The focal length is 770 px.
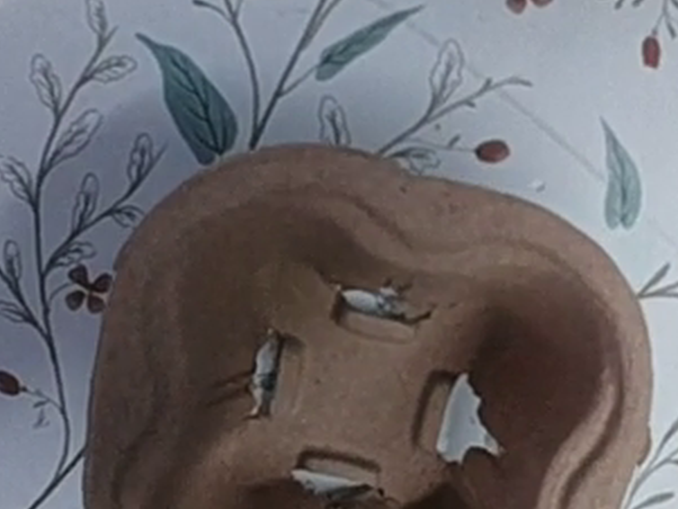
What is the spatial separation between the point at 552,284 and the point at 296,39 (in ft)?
0.274

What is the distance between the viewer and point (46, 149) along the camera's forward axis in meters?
0.175

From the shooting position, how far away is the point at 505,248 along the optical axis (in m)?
0.135

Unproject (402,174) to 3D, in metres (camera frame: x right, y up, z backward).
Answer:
(0.011, 0.014, -0.132)

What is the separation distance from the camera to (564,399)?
0.145m

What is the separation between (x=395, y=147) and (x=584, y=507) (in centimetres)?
9.1

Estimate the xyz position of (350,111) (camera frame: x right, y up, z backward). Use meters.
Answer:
(0.003, 0.033, -0.177)

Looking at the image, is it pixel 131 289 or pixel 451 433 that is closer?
pixel 131 289

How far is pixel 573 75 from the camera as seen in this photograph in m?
0.177

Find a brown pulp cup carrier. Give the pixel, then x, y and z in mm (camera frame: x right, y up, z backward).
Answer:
(372, 388), at (8, -32, -179)

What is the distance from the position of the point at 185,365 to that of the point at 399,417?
6.0 centimetres

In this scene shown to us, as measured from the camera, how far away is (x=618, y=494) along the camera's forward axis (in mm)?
139

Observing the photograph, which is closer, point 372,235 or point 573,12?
point 372,235

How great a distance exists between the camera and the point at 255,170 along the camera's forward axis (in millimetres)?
132

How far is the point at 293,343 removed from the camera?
17.8 centimetres

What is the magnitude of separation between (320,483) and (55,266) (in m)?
0.083

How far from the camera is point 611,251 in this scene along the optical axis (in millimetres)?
181
